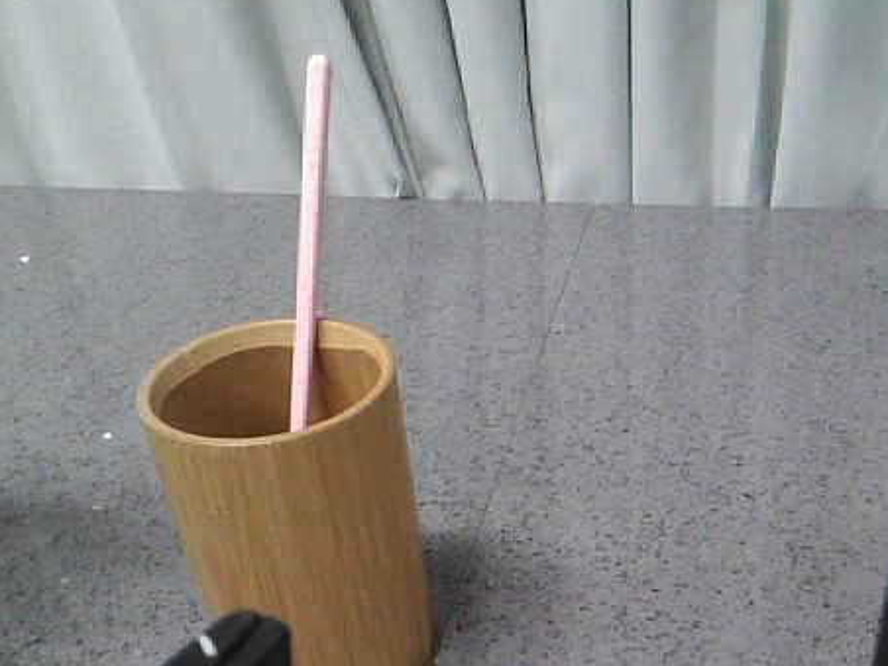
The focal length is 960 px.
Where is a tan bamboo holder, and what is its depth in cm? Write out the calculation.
Pixel: (299, 525)
Endpoints: (189, 559), (411, 487)
Size in the image = sqrt((411 - 189)^2 + (559 - 487)^2) = 233 px
Actual size ≈ 7.6 cm
Distance = focal length * actual size / size in the image = 960 * 7.6 / 233 = 31.3 cm
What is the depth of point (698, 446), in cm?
49.7
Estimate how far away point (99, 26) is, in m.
0.770
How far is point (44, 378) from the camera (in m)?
0.579
